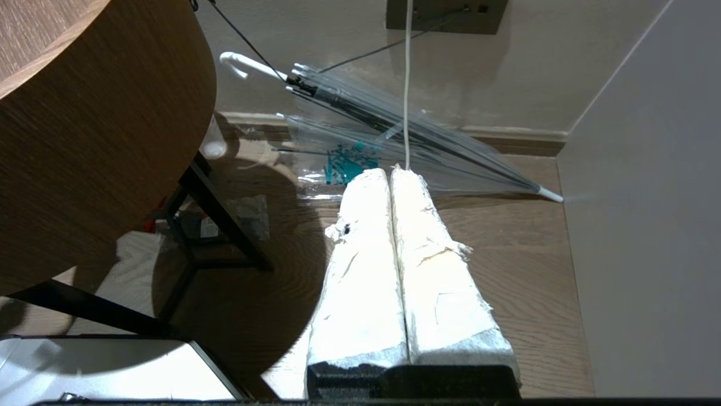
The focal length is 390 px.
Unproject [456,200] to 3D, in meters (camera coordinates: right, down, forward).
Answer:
(0.195, -0.006, 0.791)

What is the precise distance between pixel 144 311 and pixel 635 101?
917mm

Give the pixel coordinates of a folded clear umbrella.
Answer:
(389, 137)

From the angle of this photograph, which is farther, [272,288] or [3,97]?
[272,288]

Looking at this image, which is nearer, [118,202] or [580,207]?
[118,202]

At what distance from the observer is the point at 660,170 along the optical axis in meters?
0.521

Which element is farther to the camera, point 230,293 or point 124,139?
point 230,293

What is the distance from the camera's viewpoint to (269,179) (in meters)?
0.823

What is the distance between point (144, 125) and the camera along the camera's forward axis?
29.4 centimetres

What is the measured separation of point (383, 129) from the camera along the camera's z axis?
0.706 m

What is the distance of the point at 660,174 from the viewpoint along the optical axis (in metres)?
0.520

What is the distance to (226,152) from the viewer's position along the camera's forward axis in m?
0.854

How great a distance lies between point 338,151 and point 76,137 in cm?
54.5

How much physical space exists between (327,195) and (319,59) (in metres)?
0.266

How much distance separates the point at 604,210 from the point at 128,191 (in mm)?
686

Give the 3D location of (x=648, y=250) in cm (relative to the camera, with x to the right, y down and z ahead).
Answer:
(39.6, 6.5, 52.9)

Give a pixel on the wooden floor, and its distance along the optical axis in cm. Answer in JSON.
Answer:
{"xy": [508, 274], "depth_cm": 72.4}

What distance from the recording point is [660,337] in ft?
1.620

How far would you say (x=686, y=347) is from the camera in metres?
0.454
